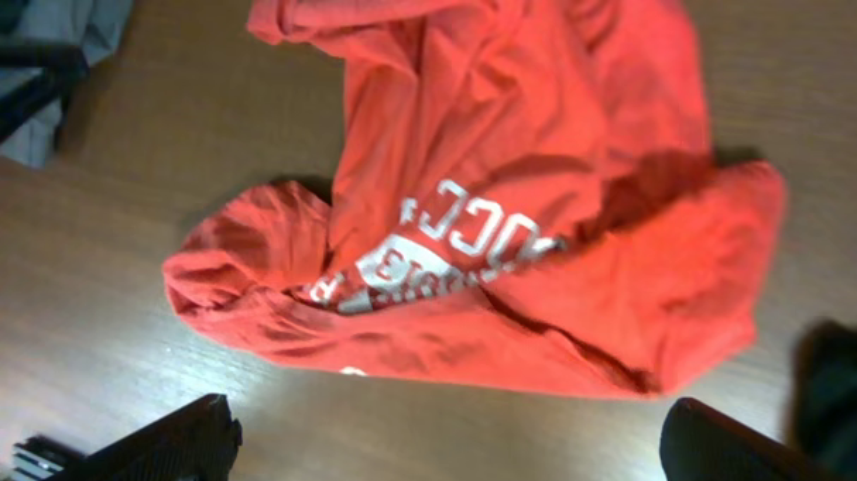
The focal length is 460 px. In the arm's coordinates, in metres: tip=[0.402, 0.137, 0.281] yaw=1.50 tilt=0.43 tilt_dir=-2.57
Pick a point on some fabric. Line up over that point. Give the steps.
Fabric: at (531, 254)
Where the gripper would land: (541, 270)
Gap right in the picture ≈ -0.010 m
Gap up in the picture ≈ 0.010 m
Picture right, in the arm's axes = (cos(yaw), sin(yaw)) = (cos(1.50), sin(1.50)) = (0.071, 0.997)
Picture up, in the arm's axes = (-sin(yaw), cos(yaw)) = (-0.997, 0.071)
Move = gap right × picture right + gap up × picture up = -0.010 × (0.071, 0.997) + 0.010 × (-0.997, 0.071) = (-0.011, -0.009) m
New position = tip + move = (0.402, 0.137) + (-0.011, -0.009) = (0.391, 0.128) m
Length of the move = √((-0.011)² + (-0.009)²) = 0.014 m
Already lined up (within 0.02 m)? 0.014 < 0.02, so yes
